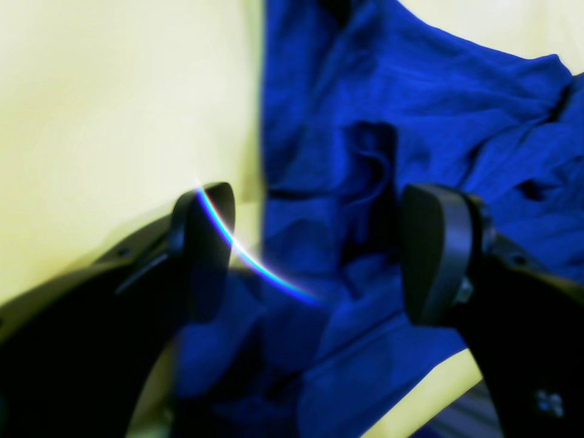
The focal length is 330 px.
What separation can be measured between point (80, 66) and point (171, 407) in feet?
0.350

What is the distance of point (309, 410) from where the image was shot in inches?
4.90

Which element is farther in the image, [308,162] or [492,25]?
[492,25]

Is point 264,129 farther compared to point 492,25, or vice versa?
point 492,25

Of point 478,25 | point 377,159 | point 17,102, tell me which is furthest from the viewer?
point 478,25

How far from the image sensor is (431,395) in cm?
19.7

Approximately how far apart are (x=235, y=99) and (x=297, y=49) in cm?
3.0

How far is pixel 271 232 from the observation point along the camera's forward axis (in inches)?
4.68

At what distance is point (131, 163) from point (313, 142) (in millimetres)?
61

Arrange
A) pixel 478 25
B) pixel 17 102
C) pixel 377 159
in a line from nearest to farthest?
pixel 17 102 → pixel 377 159 → pixel 478 25

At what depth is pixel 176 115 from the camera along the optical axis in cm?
11.8

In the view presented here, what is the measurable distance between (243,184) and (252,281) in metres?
0.035

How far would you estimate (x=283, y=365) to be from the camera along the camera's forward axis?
4.74 inches

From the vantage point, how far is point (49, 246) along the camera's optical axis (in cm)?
10.3

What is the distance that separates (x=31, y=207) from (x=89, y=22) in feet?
0.188

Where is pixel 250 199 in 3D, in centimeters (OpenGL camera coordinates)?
(-1.4, 0.7, -11.8)

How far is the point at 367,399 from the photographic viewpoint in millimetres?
136

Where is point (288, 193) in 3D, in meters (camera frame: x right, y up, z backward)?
(-0.001, 0.009, -0.121)

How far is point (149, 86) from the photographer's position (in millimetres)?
114

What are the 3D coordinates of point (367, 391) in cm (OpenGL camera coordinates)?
(3.2, -7.3, -13.6)

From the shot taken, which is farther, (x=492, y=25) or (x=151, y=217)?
(x=492, y=25)

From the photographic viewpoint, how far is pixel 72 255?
0.106 metres

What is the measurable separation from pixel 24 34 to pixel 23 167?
0.119 feet
